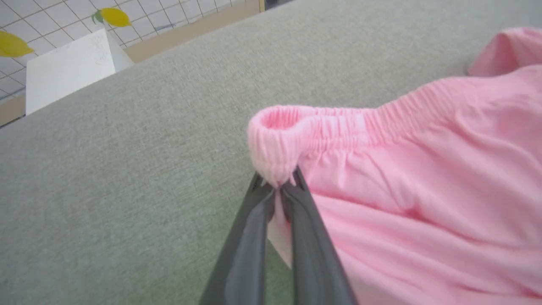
- distance between the gathered elastic waistband located at (338, 123) and the spot at pixel (127, 109) (m): 0.167
- distance between the spot at pixel (416, 212) and the spot at pixel (406, 70) (m): 0.113
- distance between the spot at pixel (378, 65) and the spot at pixel (218, 206) (m): 0.166
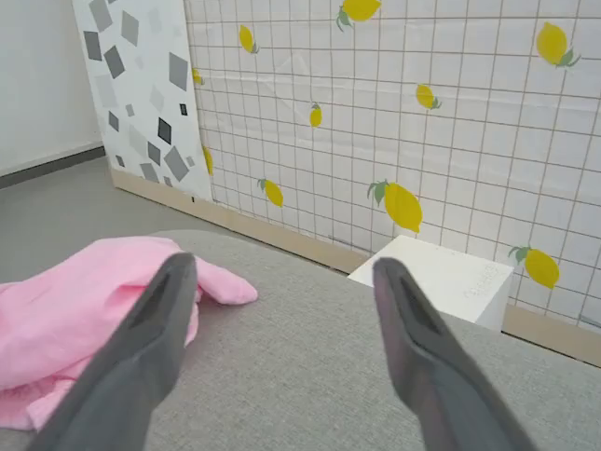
- distance between the garment located at (45, 331) and the lemon-print wall located at (511, 80) (m): 0.710
- distance between the spot at pixel (344, 410) and the spot at pixel (18, 105) (m): 1.887
- distance between the spot at pixel (113, 154) and the spot at pixel (253, 348) (m): 1.410
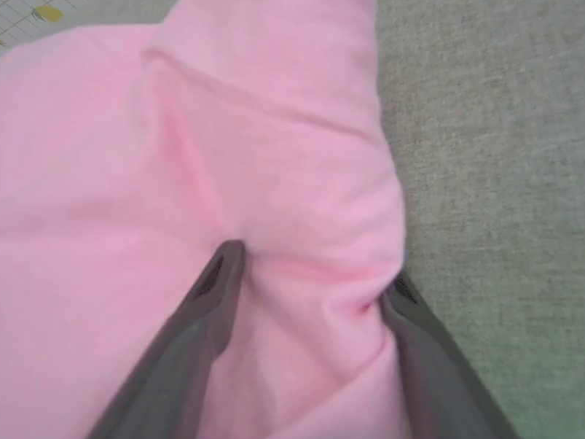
- distance between the spot at pixel (511, 22) and the spot at pixel (492, 133) (m): 0.037
- distance between the spot at pixel (167, 391) and the spot at pixel (529, 365) (m): 0.075
- distance between the spot at pixel (555, 150) and the spot at pixel (385, 217) (m): 0.044
